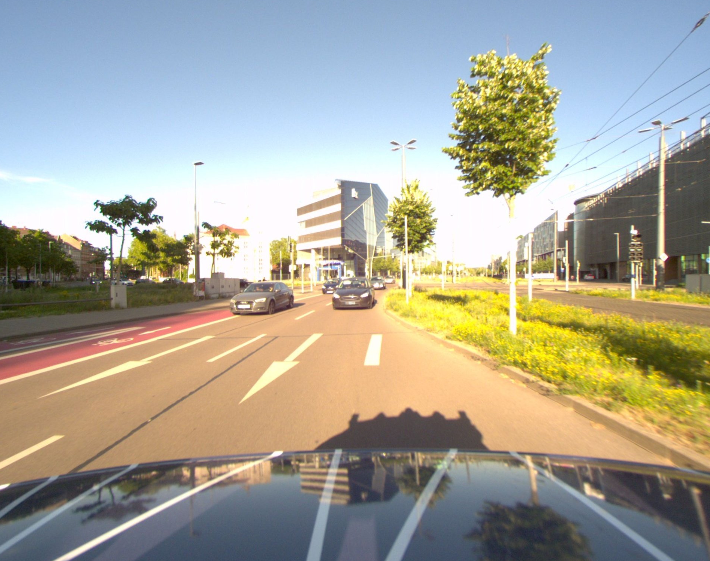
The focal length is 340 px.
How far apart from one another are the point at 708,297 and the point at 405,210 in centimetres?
1720

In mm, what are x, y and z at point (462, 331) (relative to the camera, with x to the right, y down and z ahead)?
(2461, 1186, 7998)

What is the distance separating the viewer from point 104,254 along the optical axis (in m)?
48.2

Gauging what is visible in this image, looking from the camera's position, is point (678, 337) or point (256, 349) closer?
point (256, 349)

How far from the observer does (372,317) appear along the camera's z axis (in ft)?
43.6

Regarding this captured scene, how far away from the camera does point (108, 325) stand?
39.4 ft

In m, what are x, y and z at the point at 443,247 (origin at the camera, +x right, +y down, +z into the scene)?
(8.21, -3.12, 32.55)

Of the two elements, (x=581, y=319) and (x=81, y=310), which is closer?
(x=581, y=319)

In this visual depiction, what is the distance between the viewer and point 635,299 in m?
21.3

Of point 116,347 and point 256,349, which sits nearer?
point 256,349

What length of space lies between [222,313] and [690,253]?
241ft

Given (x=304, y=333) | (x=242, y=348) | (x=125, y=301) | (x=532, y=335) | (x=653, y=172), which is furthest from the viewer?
(x=653, y=172)

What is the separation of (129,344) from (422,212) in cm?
1387

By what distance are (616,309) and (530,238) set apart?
4951 millimetres

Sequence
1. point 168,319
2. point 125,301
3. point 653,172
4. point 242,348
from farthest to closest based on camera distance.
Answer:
1. point 653,172
2. point 125,301
3. point 168,319
4. point 242,348

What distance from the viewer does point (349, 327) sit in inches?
426

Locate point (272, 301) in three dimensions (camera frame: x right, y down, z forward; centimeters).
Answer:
(-359, 91, 1436)

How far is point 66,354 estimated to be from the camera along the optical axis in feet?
25.7

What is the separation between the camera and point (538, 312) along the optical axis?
13.2 m

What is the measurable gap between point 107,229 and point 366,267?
2256 inches

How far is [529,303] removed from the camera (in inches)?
616

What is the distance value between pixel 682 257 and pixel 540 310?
2637 inches

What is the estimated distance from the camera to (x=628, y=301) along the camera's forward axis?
66.8 feet
